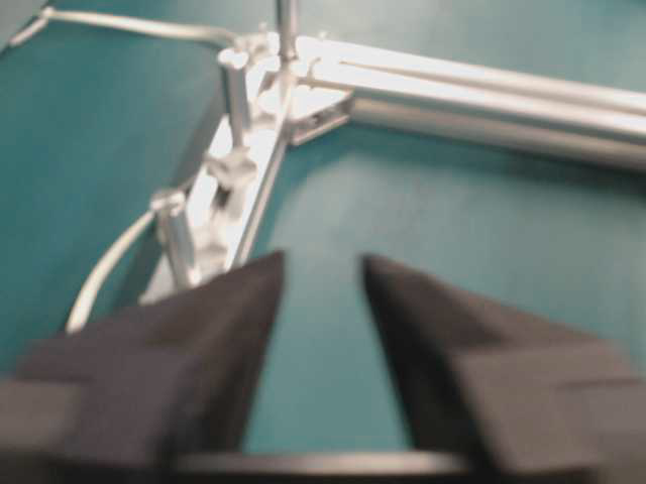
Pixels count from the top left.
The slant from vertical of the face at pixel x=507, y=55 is 90°.
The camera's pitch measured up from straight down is 36°.
